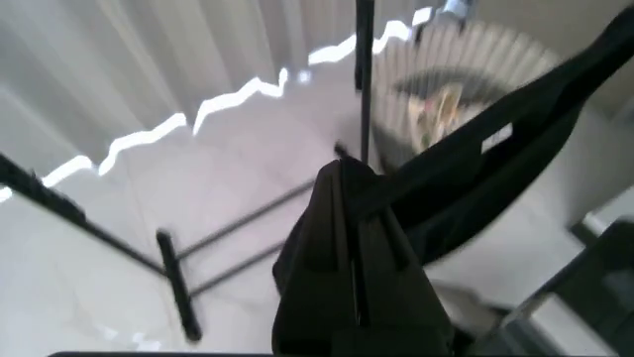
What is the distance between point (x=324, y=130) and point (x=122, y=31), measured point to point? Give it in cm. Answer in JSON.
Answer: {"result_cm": 80.9}
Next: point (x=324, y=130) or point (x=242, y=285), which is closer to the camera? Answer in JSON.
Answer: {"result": "point (x=242, y=285)"}
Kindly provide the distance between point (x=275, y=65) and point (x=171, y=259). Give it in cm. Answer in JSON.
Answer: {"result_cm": 91.8}
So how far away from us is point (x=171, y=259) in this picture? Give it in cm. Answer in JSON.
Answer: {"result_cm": 105.5}
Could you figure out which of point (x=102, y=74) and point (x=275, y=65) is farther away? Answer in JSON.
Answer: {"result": "point (x=275, y=65)"}
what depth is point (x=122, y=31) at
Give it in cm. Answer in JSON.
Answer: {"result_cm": 108.5}
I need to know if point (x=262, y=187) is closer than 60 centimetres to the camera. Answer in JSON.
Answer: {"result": false}
